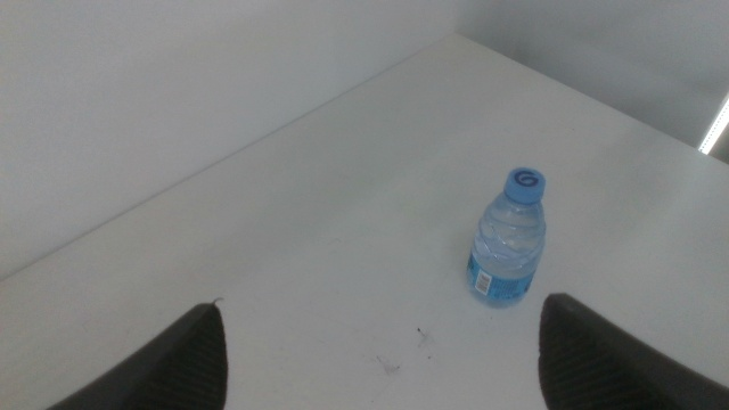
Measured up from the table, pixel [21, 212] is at 2.8 inches.
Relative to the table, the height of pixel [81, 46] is 8.5 inches.
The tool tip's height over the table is 14.5 inches.
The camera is 18.7 inches above the table.
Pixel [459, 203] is 0.0 inches above the table.
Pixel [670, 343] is 0.0 inches above the table.
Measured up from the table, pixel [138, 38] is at 7.9 inches.
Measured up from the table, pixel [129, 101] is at 5.5 inches.
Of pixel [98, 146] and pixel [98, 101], pixel [98, 101] is higher.
